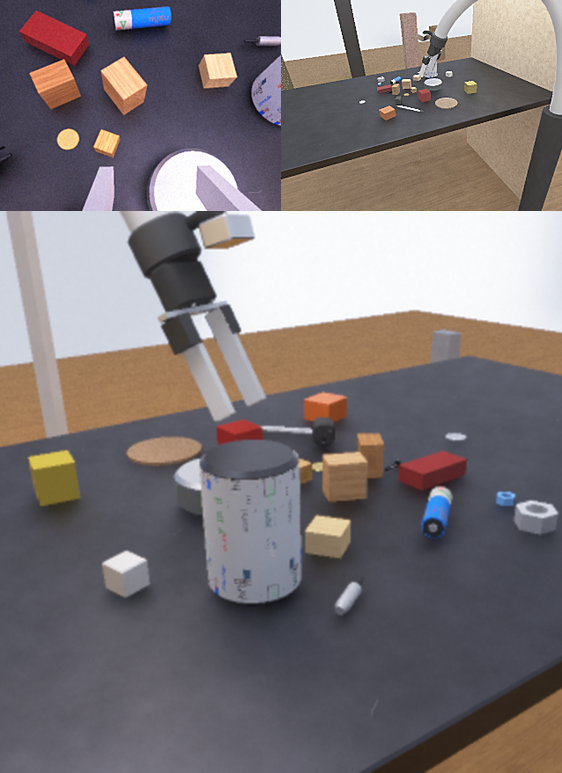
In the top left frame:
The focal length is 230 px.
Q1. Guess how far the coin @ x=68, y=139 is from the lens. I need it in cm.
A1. 24.1 cm

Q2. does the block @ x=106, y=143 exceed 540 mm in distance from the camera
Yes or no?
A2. No

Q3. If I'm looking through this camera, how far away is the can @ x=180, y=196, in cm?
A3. 19.3 cm

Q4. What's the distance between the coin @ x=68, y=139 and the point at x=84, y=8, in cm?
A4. 18.0 cm

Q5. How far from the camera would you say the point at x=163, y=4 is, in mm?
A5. 330 mm

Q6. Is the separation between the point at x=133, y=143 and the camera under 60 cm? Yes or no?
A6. Yes

